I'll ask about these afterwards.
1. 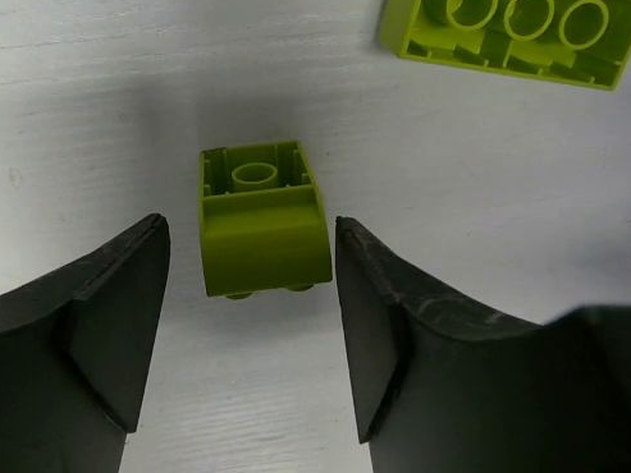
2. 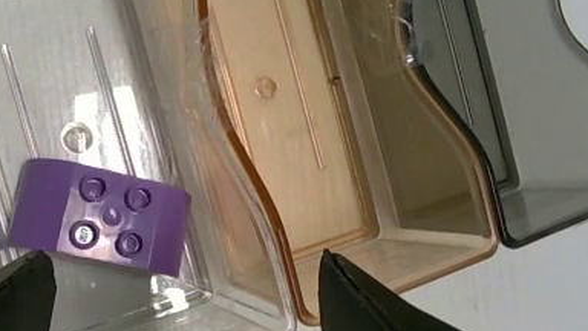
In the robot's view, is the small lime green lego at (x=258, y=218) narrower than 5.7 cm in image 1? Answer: yes
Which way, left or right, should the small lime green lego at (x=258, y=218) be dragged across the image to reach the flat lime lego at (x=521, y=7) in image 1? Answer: right
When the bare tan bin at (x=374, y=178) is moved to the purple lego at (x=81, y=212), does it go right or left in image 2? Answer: left
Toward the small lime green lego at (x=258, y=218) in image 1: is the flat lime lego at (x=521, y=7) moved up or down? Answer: down
